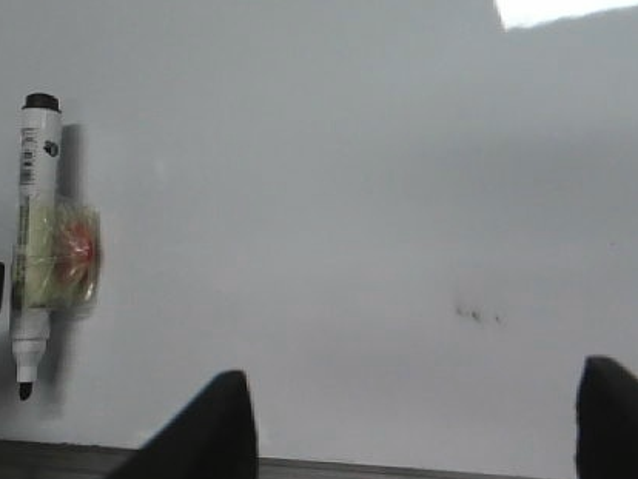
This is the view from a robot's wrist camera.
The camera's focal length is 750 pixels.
gripper line to the black cap at [37, 99], vertical (wrist cam): 2 millimeters up
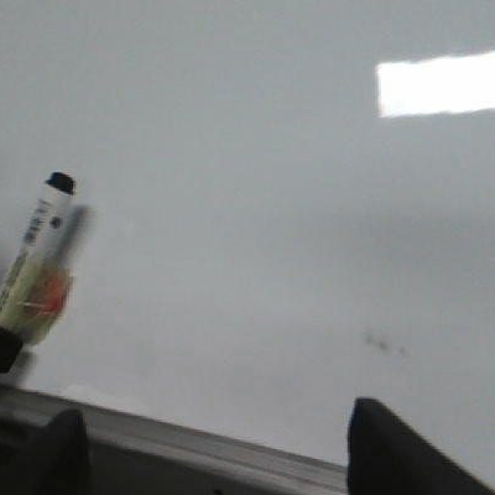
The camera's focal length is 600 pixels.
gripper line to the black cap at [58, 180], vertical (wrist cam): 7 millimeters up
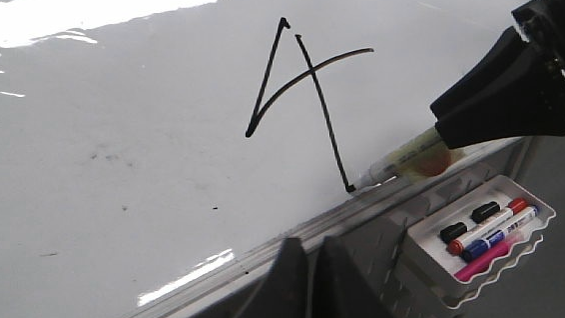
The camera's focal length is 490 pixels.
gripper line to the whiteboard at [137, 20], vertical (wrist cam): 29 millimeters up
